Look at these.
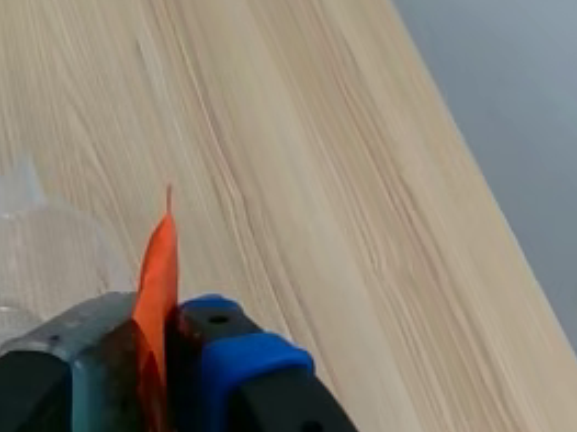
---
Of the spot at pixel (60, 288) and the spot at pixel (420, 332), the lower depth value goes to the spot at pixel (60, 288).
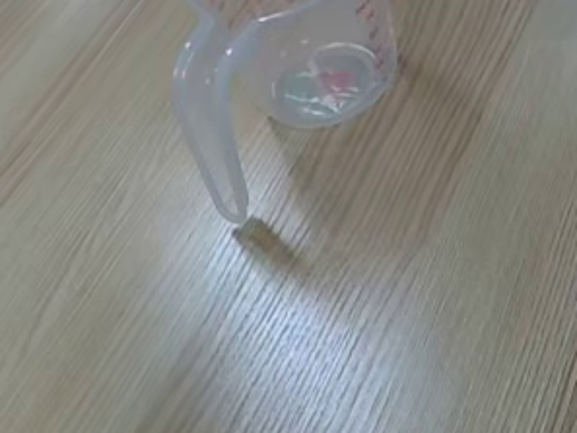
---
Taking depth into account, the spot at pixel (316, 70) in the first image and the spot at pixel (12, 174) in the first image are 271 millimeters apart.
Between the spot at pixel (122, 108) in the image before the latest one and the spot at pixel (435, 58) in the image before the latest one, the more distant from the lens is the spot at pixel (435, 58) in the image before the latest one.
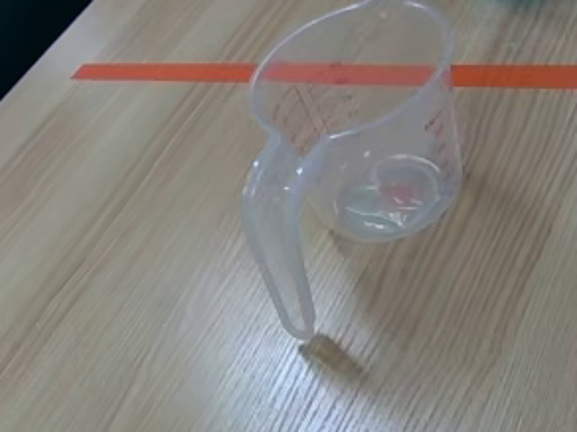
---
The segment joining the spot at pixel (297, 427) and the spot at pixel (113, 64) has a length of 396 millimeters.
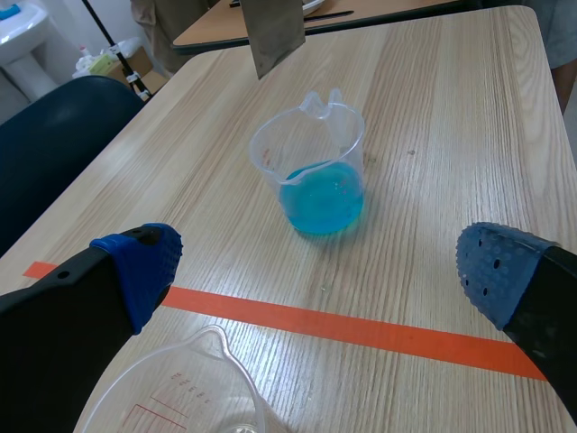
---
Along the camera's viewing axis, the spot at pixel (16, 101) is 2065 millimeters out.
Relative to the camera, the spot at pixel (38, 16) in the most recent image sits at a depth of 1862 millimeters.
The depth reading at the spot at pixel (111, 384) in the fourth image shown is 280 millimeters.
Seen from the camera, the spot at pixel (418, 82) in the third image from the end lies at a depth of 389 millimeters.
